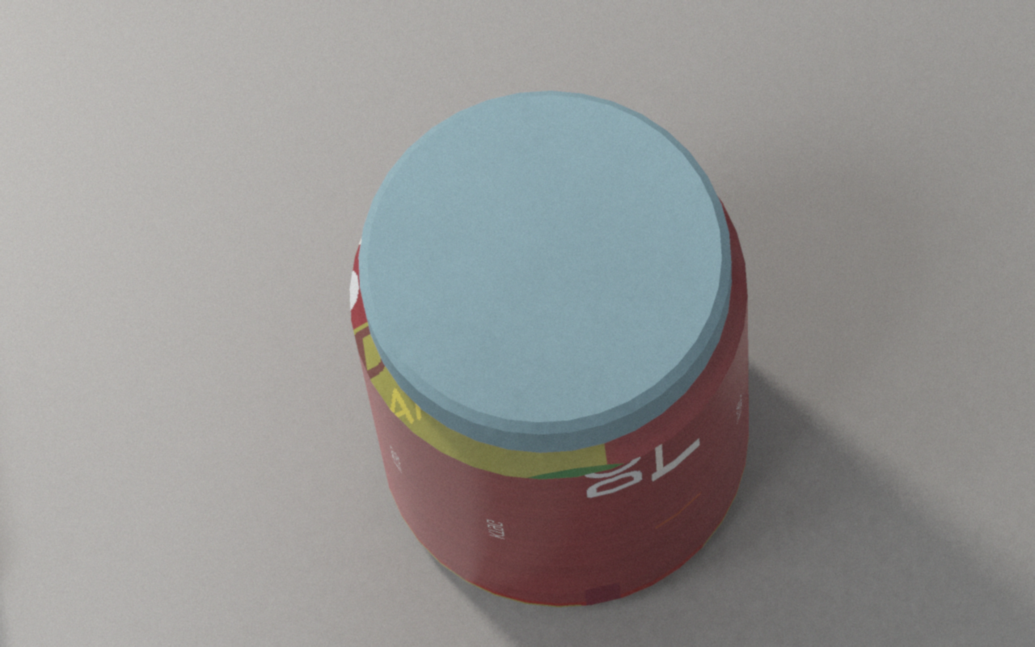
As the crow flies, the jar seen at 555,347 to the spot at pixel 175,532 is 15 centimetres.
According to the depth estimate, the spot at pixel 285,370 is 106 centimetres from the camera.
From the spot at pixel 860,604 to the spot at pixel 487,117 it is 16 centimetres.
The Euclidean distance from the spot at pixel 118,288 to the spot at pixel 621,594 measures 15 centimetres.
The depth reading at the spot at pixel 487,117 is 96 centimetres.
